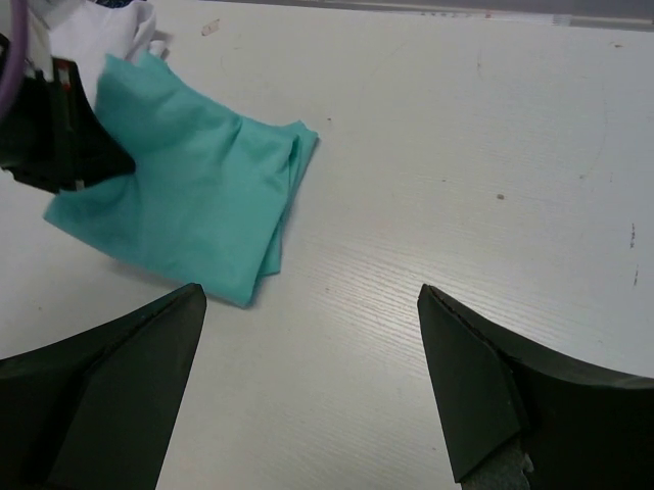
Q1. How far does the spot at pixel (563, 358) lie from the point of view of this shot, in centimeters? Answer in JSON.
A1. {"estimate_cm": 8.3}

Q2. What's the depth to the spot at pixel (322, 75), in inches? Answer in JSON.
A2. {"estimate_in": 19.2}

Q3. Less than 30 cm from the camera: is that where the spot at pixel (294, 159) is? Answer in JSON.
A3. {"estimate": false}

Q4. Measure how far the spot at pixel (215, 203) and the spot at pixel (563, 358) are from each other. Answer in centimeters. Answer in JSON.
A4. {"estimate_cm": 37.4}

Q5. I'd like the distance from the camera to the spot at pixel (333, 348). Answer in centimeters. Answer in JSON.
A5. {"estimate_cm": 36.8}

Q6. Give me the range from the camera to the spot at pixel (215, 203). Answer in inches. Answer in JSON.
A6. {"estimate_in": 16.2}

